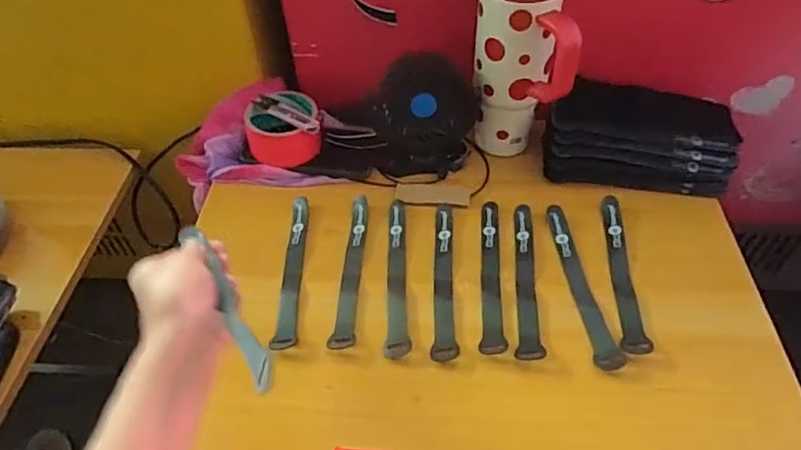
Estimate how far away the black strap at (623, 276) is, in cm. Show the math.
Opposite edges: (602, 200), (639, 355)
Real span ≈ 16.2 cm
Apparent span = sqrt((639 - 602)^2 + (355 - 200)^2) = 159 px
Focal length ≈ 560 px
Depth = focal length * real span / apparent span = 560 * 16.2 / 159 = 57.1 cm
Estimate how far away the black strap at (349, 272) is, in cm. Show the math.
Opposite edges: (366, 198), (338, 349)
Real span ≈ 16.2 cm
Apparent span = sqrt((366 - 338)^2 + (349 - 198)^2) = 154 px
Depth = focal length * real span / apparent span = 560 * 16.2 / 154 = 58.9 cm
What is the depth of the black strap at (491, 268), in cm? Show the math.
Opposite edges: (493, 202), (493, 355)
Real span ≈ 15.8 cm
Apparent span = 355 - 202 = 153 px
Depth = focal length * real span / apparent span = 560 * 15.8 / 153 = 57.8 cm
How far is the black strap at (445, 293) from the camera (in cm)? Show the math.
Opposite edges: (445, 205), (444, 362)
Real span ≈ 16.1 cm
Apparent span = sqrt((445 - 444)^2 + (362 - 205)^2) = 157 px
Depth = focal length * real span / apparent span = 560 * 16.1 / 157 = 57.4 cm
